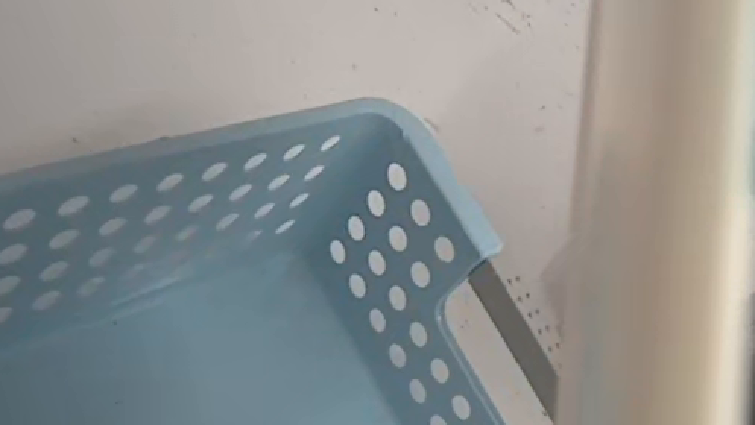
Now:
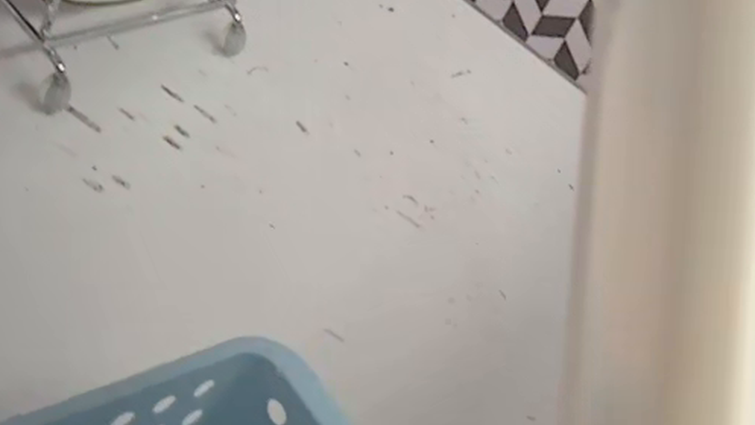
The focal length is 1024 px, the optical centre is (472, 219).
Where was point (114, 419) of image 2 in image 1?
[245, 160]
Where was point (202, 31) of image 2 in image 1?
out of view
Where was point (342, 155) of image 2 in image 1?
out of view
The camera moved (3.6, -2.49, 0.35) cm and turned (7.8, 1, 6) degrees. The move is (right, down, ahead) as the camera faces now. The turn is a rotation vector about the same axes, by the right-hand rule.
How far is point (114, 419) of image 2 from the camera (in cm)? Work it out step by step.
Match in image 1: (245, 160)
Lens distortion: small, but non-square pixels can throw off triangulation
Depth by eye: about 33.1 cm
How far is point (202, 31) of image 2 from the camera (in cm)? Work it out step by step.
Match in image 1: out of view, so can't triangulate
Depth by eye: about 57.2 cm
